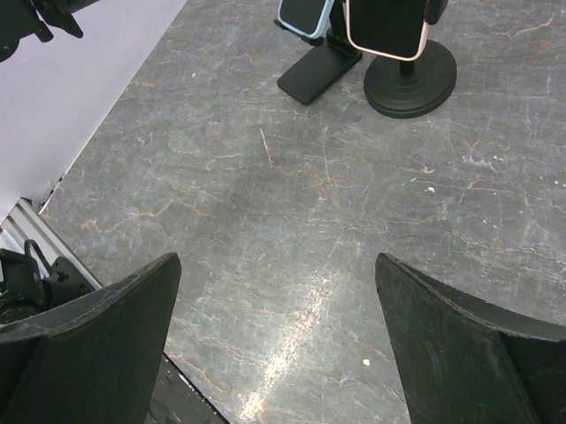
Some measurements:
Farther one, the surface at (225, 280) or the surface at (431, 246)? surface at (225, 280)
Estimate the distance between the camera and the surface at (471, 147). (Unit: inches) 15.4
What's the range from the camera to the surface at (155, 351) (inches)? 4.7
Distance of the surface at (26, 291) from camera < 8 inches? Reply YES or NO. NO
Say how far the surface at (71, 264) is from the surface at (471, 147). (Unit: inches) 24.4
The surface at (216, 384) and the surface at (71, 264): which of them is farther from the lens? surface at (71, 264)
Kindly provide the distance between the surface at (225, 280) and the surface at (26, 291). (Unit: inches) 9.7
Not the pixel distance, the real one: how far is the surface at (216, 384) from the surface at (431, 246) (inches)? 11.8
